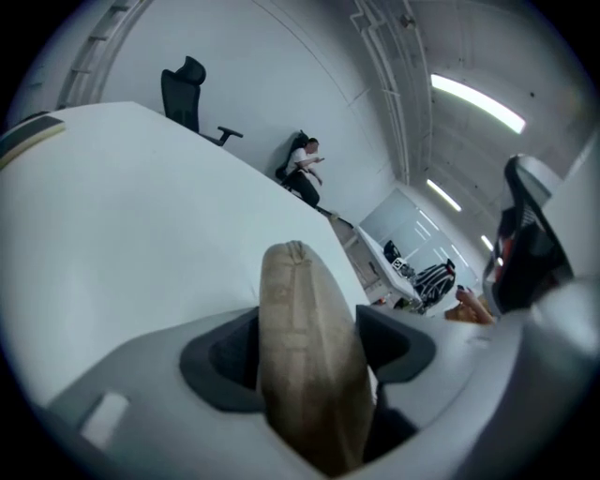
Which one is more distant from the lens: the surface at column 289, row 171 or the surface at column 370, row 228? Reply in plain English. It would be the surface at column 370, row 228.
